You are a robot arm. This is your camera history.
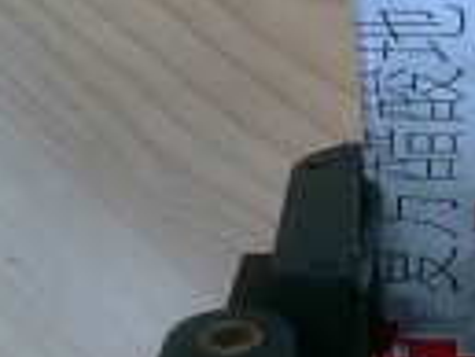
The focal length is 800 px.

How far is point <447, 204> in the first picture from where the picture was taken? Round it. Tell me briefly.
9 cm or so.
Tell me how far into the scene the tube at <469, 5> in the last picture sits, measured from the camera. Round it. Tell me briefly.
Its depth is about 8 cm.
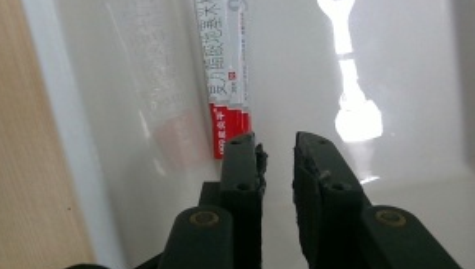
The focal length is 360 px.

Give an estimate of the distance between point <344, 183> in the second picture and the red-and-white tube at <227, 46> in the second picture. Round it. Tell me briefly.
11 cm or so.
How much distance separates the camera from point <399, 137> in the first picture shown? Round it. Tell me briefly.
Point <399, 137> in the first picture shown sits about 9 cm away.
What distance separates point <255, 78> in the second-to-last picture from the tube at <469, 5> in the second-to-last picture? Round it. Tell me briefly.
Around 11 cm.
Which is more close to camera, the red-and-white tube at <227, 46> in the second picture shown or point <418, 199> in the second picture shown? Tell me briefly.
The red-and-white tube at <227, 46> in the second picture shown sits closer.
